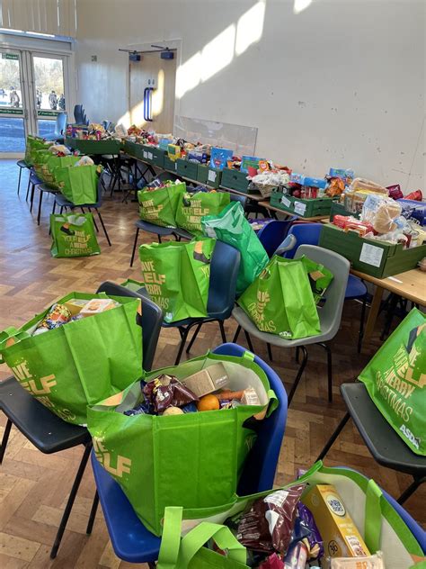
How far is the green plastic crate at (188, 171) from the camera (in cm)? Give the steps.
Edges: (188, 160), (188, 179)
Actual size ≈ 21.6 cm
Size in pixels = 179 - 160 = 19 px
Focal length ≈ 400 px
Depth = focal length · actual size / size in pixels = 400 · 21.6 / 19 = 454.7 cm
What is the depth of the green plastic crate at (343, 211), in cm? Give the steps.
Edges: (330, 213), (359, 213)
Actual size ≈ 21.2 cm
Size in pixels = 359 - 330 = 29 px
Depth = focal length · actual size / size in pixels = 400 · 21.2 / 29 = 292.4 cm
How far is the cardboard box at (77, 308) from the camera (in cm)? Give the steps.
Edges: (64, 303), (86, 303)
Actual size ≈ 8.0 cm
Size in pixels = 86 - 64 = 22 px
Depth = focal length · actual size / size in pixels = 400 · 8.0 / 22 = 145.5 cm
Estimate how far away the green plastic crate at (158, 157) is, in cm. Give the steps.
Edges: (159, 148), (159, 167)
Actual size ≈ 24.8 cm
Size in pixels = 167 - 148 = 19 px
Depth = focal length · actual size / size in pixels = 400 · 24.8 / 19 = 522.1 cm
